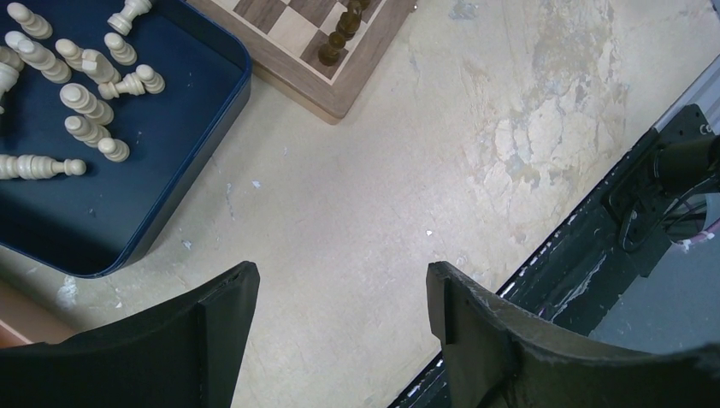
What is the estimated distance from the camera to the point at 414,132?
1.156 feet

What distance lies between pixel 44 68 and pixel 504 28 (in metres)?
0.402

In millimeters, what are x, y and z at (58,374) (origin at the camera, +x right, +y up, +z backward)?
(-42, -24, -51)

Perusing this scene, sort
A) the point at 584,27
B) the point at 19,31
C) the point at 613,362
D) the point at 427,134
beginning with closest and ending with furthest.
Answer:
the point at 613,362 < the point at 19,31 < the point at 427,134 < the point at 584,27

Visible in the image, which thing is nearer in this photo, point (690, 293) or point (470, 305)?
point (470, 305)

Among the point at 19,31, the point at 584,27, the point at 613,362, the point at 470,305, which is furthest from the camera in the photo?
the point at 584,27

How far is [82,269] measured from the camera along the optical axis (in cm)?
23.3

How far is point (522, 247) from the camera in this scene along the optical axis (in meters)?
0.385

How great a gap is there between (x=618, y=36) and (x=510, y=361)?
1.700ft

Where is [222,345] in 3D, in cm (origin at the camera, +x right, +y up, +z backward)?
(-4.1, -4.3, -11.0)

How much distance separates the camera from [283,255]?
312mm

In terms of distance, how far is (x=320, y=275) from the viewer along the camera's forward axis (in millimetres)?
321

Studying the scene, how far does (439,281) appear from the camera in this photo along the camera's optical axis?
13.6cm

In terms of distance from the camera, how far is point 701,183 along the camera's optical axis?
1.255 ft

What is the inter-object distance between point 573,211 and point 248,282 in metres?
0.394

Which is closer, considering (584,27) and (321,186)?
(321,186)

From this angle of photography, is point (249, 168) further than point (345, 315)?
No

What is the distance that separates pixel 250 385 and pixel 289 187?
166mm

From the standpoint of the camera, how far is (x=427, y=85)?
35.8cm

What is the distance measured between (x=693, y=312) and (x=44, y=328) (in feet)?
2.169

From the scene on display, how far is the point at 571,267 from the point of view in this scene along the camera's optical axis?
1.303ft

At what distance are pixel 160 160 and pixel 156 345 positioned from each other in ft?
0.810

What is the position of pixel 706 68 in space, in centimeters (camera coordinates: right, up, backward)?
(46.6, 18.1, -48.4)
